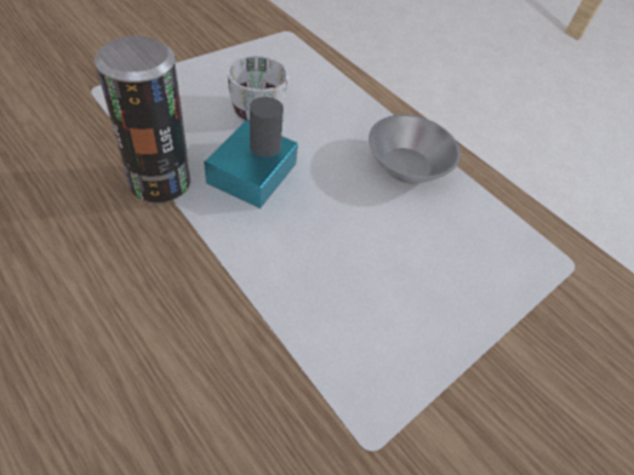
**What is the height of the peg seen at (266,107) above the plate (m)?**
about 0.04 metres

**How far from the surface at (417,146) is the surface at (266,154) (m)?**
about 0.17 metres

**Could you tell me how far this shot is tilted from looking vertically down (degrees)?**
about 37°

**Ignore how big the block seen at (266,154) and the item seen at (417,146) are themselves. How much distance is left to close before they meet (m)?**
about 0.07 metres

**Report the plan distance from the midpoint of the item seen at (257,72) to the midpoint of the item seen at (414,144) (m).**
about 0.17 metres

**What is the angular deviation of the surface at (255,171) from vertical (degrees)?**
about 90°

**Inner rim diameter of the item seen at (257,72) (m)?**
about 0.06 metres

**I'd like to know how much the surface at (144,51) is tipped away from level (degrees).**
about 0°

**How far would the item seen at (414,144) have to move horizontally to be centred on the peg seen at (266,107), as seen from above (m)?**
about 0.14 metres

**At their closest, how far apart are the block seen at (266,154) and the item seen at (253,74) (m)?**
about 0.02 metres

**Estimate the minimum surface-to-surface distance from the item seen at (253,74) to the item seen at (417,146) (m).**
about 0.10 metres

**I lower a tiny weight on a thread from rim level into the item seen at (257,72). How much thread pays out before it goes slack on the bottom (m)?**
about 0.05 metres

